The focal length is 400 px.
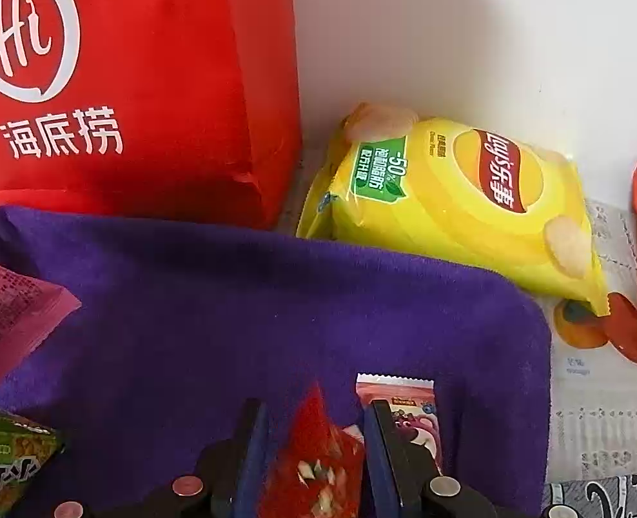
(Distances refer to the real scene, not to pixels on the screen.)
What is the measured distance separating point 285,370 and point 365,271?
0.195 feet

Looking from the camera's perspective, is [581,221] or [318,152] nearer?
[581,221]

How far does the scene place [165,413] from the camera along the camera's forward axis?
0.165 meters

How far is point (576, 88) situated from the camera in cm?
21.1

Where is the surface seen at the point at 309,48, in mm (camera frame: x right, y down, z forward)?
(-6, -136, 231)

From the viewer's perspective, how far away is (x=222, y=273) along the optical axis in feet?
0.663

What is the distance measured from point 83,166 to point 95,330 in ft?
0.297

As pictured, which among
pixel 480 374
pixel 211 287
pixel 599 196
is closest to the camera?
pixel 480 374

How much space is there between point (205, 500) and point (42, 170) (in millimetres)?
214

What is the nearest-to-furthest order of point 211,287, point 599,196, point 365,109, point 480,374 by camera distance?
point 480,374, point 211,287, point 365,109, point 599,196

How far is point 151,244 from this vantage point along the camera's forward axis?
203 millimetres

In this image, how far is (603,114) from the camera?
219 mm

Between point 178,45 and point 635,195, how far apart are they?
12.42 inches

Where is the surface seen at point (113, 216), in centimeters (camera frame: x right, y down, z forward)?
(-11.5, -2.7, 20.3)

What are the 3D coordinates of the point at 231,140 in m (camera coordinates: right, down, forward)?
(-0.037, -0.052, 0.164)

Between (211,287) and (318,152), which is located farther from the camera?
(318,152)

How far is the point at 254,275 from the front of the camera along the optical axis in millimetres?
199

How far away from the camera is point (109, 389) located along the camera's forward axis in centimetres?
17.1

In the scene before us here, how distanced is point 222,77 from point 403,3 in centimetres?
13.3

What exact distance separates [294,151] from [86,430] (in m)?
0.202

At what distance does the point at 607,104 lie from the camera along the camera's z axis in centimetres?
21.2

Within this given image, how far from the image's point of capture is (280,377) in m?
0.177

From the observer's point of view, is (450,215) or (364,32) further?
(364,32)
